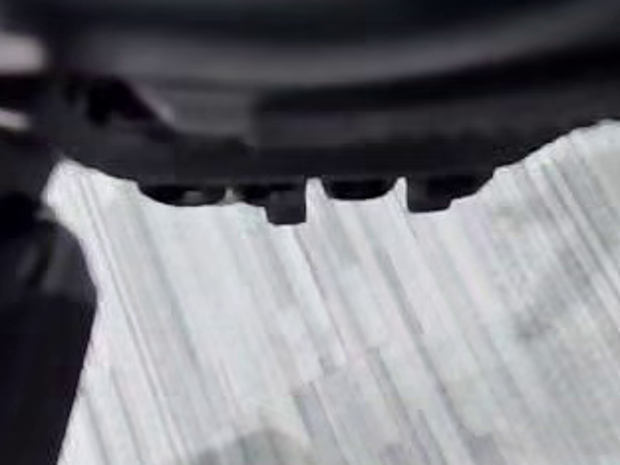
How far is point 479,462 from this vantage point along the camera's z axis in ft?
2.026

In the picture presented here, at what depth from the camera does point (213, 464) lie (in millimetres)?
772

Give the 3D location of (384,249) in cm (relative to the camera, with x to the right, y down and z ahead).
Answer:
(8.0, 2.1, 67.0)

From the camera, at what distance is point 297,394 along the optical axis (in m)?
0.714

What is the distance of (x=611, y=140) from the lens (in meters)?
0.584

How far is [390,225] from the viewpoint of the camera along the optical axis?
2.190 feet

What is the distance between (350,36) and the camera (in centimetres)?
5.1

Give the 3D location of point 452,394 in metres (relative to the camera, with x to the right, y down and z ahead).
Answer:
(0.149, 0.171, 0.632)

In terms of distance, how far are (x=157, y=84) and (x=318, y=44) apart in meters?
0.014

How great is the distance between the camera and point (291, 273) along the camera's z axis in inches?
28.37

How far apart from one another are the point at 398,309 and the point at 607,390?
0.684 ft

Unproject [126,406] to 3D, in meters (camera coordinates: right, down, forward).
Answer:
(-0.272, 0.258, 0.849)

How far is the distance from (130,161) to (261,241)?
26.79 inches

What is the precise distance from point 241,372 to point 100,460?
320 mm

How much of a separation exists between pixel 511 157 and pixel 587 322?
568 mm

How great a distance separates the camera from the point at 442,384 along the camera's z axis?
0.638 metres

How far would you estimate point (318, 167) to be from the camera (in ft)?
0.221
